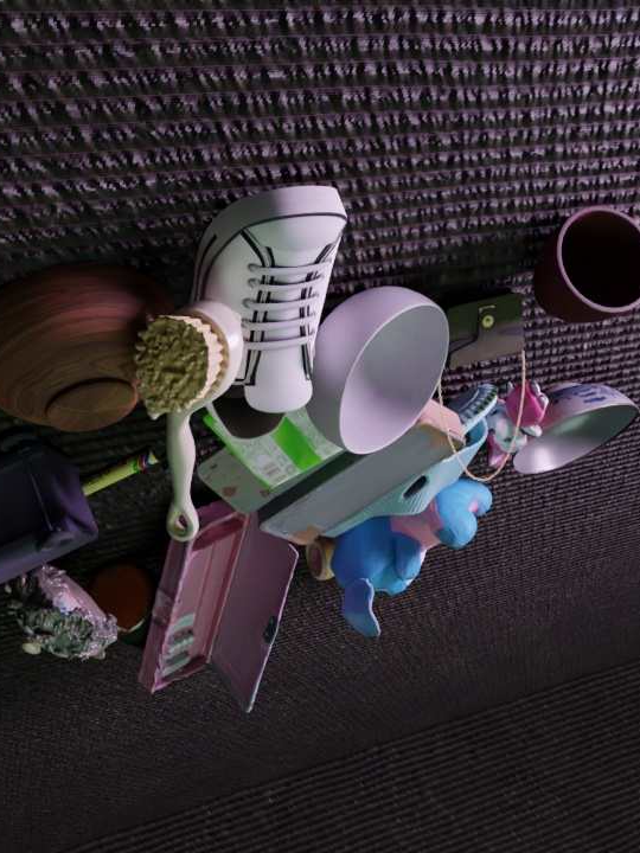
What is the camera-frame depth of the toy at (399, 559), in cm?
119.1
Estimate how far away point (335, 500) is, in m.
0.96
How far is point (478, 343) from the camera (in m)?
0.93
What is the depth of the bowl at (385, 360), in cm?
85.5
